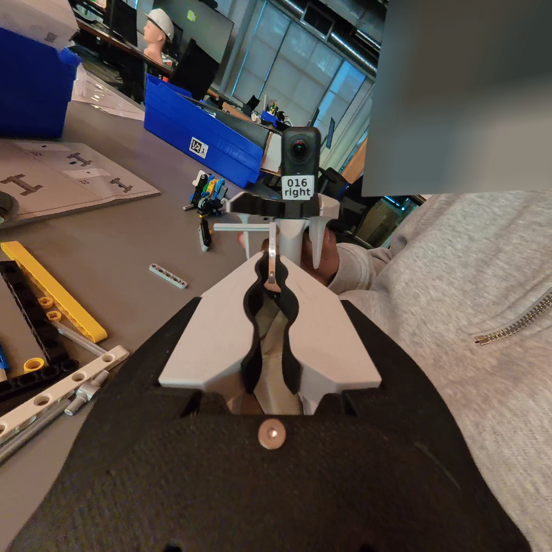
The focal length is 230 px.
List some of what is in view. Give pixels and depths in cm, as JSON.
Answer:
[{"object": "thin grey beam", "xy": [271, 262], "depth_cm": 13.1}, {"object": "grey rod", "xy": [242, 228], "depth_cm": 15.8}, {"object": "grey table", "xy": [125, 239], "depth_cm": 23.6}]

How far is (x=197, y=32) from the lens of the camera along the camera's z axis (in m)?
4.68

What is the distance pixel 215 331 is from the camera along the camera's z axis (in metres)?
0.08

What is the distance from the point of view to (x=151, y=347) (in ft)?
0.24

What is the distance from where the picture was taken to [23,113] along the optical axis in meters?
0.26

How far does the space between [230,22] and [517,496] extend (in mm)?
6876

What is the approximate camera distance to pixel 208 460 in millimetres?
46

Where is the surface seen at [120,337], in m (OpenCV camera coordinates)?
(-0.108, 0.043, 0.161)

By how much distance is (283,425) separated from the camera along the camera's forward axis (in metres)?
0.05

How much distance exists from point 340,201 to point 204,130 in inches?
55.56

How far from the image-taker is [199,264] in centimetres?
26.5

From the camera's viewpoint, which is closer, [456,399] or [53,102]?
[456,399]

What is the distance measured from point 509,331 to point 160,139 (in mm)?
667

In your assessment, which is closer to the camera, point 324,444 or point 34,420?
point 324,444

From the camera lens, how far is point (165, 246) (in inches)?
10.23

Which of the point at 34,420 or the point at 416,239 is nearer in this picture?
the point at 34,420

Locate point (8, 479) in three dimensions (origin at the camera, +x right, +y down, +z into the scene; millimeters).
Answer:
(-111, 84, 96)

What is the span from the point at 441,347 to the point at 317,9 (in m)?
6.34
